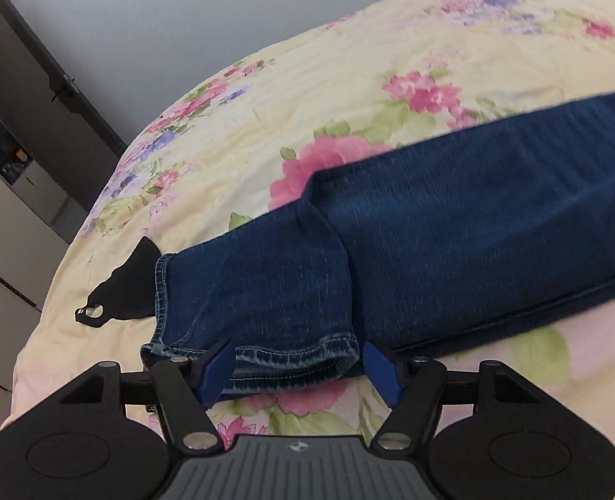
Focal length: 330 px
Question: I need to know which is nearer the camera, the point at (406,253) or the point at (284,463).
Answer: the point at (284,463)

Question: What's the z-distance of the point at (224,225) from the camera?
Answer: around 340 mm

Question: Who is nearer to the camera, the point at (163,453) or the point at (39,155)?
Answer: the point at (163,453)

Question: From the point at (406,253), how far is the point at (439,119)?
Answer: around 165 mm

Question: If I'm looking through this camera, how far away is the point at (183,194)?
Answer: around 425 mm

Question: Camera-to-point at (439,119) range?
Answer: around 294 mm

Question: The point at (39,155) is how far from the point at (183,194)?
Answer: around 2568 mm

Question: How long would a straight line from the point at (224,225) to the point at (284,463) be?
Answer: around 306 mm

